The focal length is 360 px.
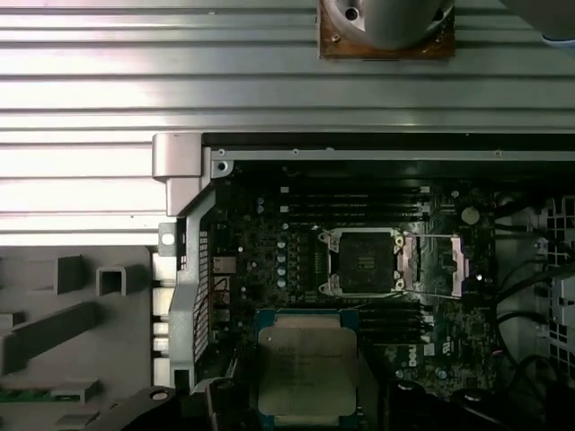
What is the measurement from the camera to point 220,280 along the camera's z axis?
1.166ft

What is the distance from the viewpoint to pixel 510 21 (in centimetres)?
42.0

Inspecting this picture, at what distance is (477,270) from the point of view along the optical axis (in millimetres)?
386

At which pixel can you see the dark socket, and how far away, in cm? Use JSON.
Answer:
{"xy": [363, 260], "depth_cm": 38.4}

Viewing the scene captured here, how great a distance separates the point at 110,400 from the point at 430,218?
0.41 meters

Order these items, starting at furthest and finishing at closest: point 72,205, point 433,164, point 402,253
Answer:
point 72,205, point 402,253, point 433,164

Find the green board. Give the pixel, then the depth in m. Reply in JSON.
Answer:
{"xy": [269, 242], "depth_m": 0.385}

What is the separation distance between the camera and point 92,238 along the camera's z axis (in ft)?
1.33

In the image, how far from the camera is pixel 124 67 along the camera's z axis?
0.41 meters

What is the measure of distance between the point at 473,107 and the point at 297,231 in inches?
10.00

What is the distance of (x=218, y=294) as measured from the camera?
366 millimetres

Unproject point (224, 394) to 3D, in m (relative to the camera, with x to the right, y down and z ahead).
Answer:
(-0.018, 0.052, 0.105)

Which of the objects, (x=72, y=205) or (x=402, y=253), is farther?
(x=72, y=205)

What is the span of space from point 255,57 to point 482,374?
0.44 m

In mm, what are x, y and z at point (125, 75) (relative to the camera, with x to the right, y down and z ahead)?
(-188, -168, 414)

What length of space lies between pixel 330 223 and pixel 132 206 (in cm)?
22.5

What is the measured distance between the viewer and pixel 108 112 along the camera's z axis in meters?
0.41

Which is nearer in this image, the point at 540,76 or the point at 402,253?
the point at 402,253

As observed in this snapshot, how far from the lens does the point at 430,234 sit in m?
0.39
